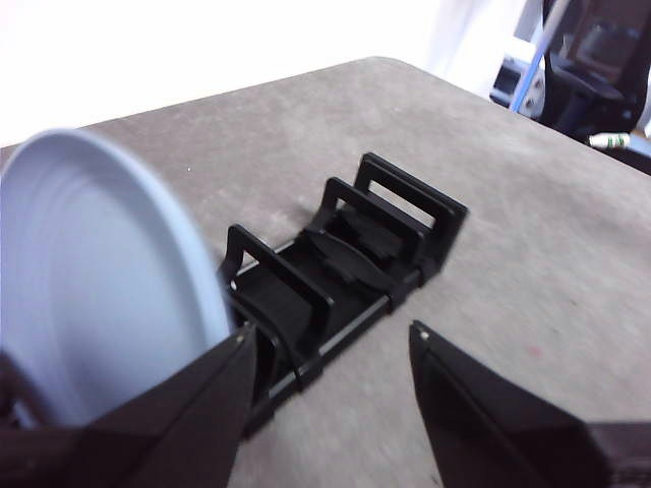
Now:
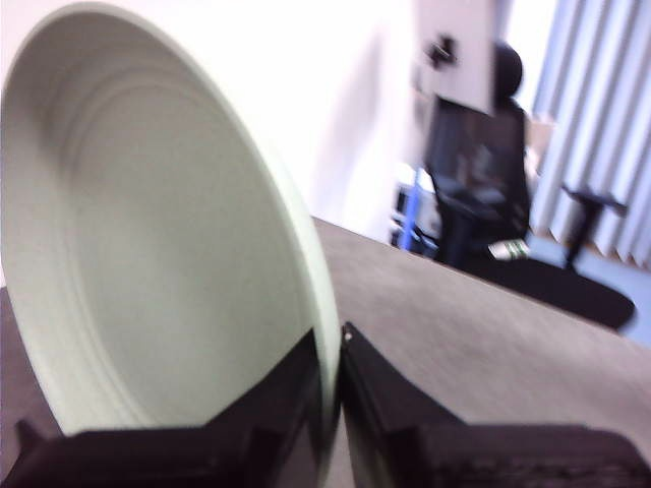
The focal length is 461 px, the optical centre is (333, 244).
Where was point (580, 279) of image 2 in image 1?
out of view
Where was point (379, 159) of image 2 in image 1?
[493, 19]
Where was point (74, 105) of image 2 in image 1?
out of view
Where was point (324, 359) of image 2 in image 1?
moved
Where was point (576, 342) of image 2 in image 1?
out of view
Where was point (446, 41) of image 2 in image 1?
out of view
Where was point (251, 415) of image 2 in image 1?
on the gripper
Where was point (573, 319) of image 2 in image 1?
out of view
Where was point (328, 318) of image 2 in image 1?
moved
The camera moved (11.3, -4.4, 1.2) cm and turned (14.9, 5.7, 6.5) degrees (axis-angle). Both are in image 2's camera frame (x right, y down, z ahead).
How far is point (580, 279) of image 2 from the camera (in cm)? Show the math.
Same point in image 1: out of view, so can't triangulate
Estimated depth ≈ 154.9 cm
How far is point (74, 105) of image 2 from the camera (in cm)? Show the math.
Same point in image 1: out of view, so can't triangulate
Estimated depth ≈ 17.1 cm
